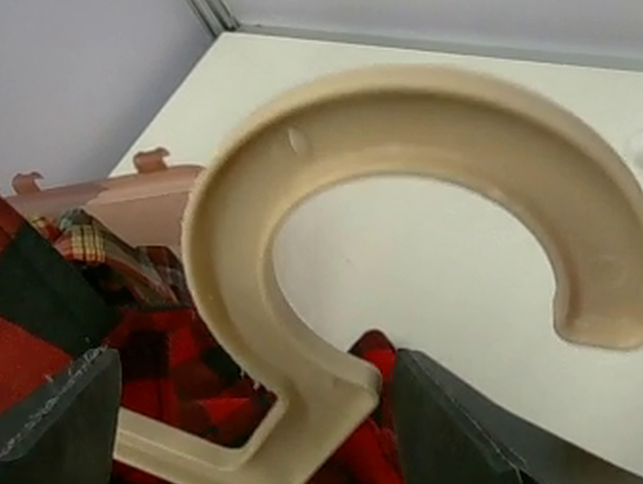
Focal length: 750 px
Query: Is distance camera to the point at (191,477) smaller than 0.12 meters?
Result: no
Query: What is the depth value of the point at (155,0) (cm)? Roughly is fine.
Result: It's about 100 centimeters away.
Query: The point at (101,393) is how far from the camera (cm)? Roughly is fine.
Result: Depth: 13 centimeters.
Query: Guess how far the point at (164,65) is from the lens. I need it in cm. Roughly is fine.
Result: 104 centimeters from the camera.
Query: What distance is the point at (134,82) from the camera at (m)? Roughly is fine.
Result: The depth is 1.01 meters.
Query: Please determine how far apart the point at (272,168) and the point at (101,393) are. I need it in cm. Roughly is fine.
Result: I'd say 5 centimeters.
